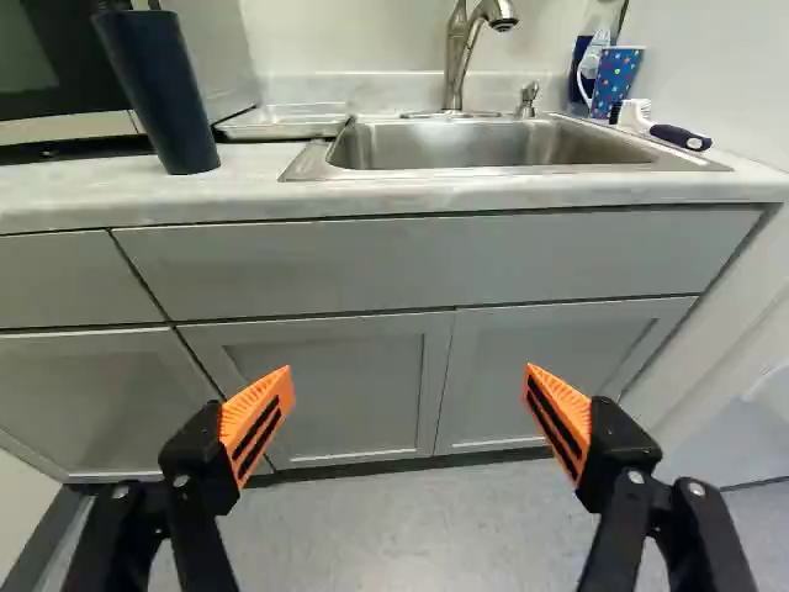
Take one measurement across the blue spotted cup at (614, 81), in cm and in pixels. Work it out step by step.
Physical span ≈ 8.3 cm
Edge pixels: (596, 76), (630, 87)
Span in pixels = √((630 − 596)² + (87 − 76)²) = 36 px
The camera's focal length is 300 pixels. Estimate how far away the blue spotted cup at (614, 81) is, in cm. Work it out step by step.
Distance = focal length × physical span ÷ span in pixels = 300 × 8.3 ÷ 36 = 69.2 cm
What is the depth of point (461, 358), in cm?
58.0
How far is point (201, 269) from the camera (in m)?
0.415
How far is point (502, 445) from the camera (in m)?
0.841
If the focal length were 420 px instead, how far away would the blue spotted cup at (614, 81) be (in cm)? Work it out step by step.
Distance = focal length × physical span ÷ span in pixels = 420 × 8.3 ÷ 36 = 96.8 cm
